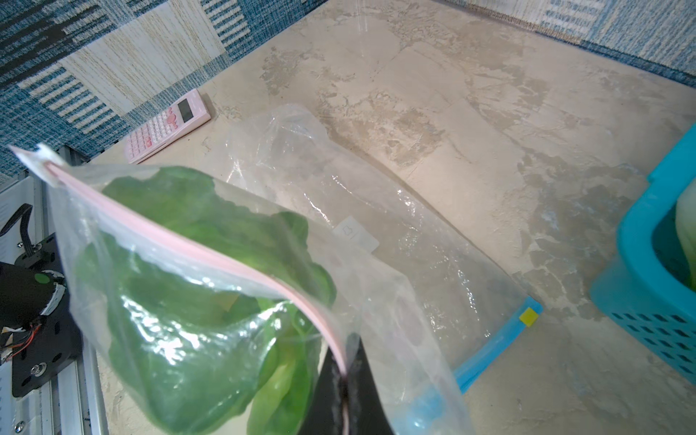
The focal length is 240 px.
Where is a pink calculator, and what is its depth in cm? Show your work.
Pixel: (168, 125)
Opposite edges: (124, 152), (205, 102)
Apparent span = sqrt((205 - 124)**2 + (152 - 102)**2) = 95 px
Real span ~ 16.2 cm
Depth = focal length * real span / apparent span = 240 * 16.2 / 95 = 40.9 cm
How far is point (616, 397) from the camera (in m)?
0.185
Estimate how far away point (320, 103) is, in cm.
39.6
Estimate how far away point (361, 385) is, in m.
0.072
